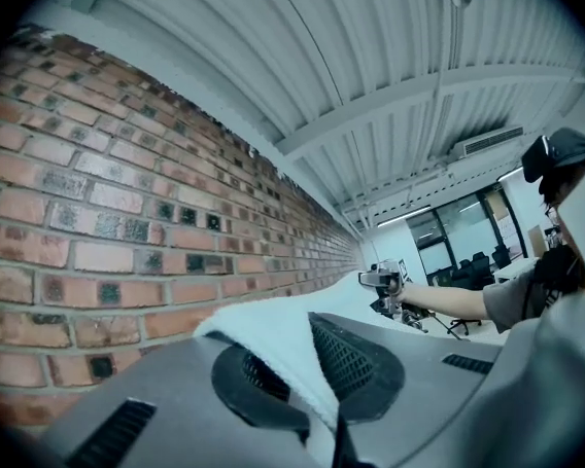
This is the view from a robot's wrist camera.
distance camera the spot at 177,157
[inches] about 14.3 inches
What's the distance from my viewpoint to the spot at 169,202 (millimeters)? about 318 millimeters
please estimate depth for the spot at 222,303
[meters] about 0.352 meters
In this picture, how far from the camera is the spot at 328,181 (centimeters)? about 202.9 centimeters
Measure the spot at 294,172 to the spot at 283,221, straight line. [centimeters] about 62.9 centimeters
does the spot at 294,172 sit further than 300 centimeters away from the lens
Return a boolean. false
